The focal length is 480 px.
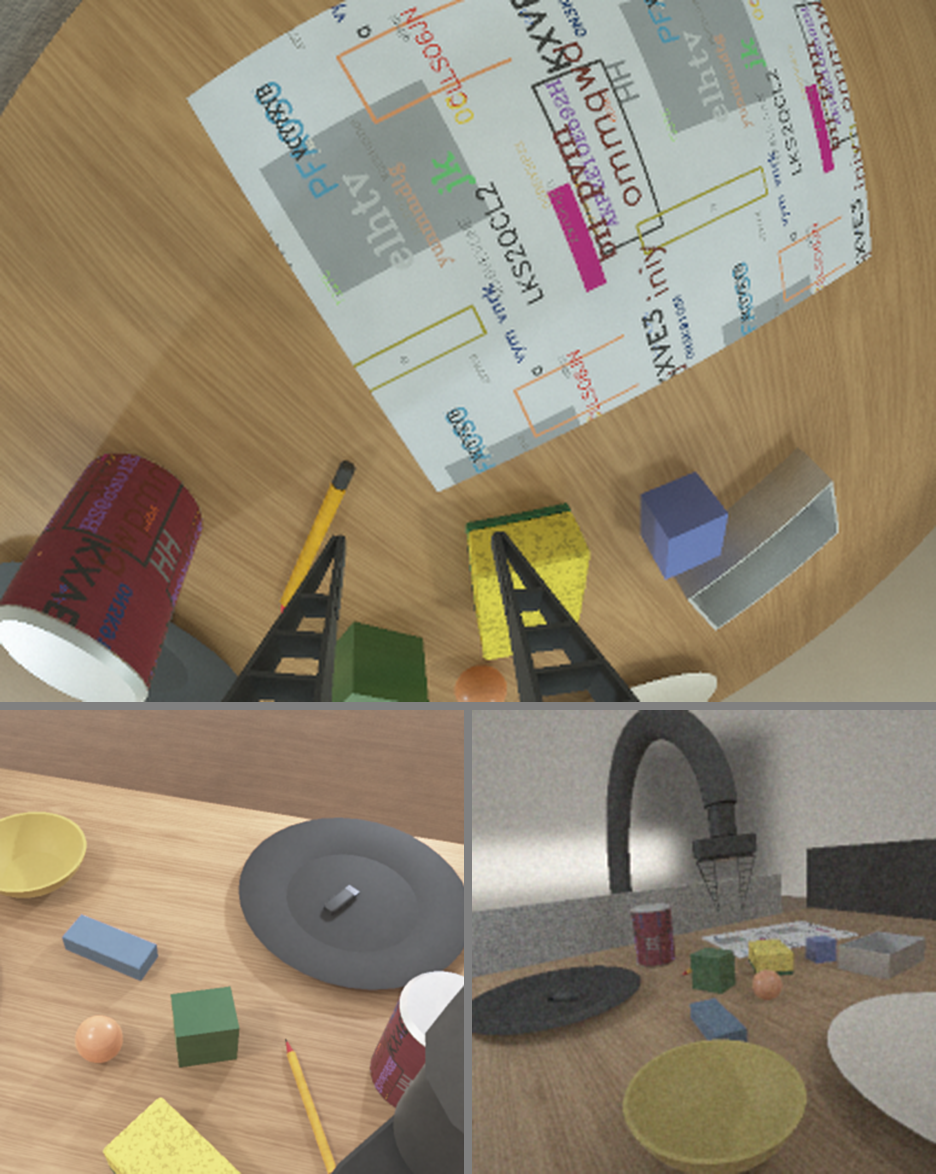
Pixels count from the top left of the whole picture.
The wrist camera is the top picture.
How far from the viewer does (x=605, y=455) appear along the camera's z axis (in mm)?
242

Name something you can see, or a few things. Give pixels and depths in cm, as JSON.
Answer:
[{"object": "block", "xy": [379, 676], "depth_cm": 24.2}, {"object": "tray", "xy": [757, 528], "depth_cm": 25.8}, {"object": "pen", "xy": [320, 528], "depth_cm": 22.2}, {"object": "can", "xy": [103, 581], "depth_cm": 12.9}, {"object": "cube", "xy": [682, 523], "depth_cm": 23.1}, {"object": "sponge", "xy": [547, 554], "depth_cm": 21.8}]

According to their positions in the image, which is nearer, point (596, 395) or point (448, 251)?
point (448, 251)

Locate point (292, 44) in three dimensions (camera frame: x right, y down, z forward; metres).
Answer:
(-0.059, -0.112, 0.142)

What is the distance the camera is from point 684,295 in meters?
0.211

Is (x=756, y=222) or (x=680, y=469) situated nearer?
(x=756, y=222)

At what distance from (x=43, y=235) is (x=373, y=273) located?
151mm

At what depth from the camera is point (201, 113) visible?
14.5 cm

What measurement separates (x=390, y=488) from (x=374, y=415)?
4.3 cm

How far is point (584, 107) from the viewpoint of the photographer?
169 mm

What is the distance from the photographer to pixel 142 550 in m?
0.155

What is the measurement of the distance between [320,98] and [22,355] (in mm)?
189

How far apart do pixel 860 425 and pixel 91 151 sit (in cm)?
49.3

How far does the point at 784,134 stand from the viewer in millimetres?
185

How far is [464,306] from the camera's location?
195 millimetres

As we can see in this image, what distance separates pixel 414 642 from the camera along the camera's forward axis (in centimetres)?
28.0

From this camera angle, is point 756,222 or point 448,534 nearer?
point 756,222

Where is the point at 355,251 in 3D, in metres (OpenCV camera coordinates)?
(-0.043, -0.039, 0.178)
